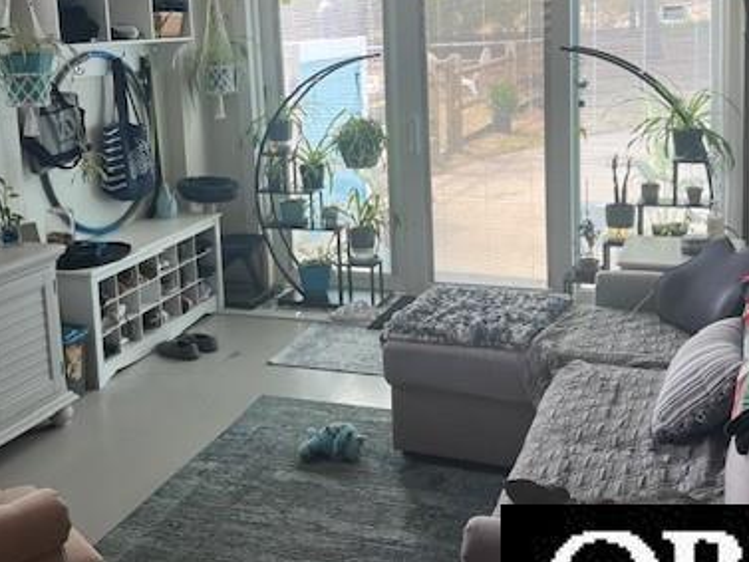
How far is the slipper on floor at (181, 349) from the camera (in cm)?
466.0
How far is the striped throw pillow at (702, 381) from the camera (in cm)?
247.9
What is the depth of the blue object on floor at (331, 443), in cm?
346.5
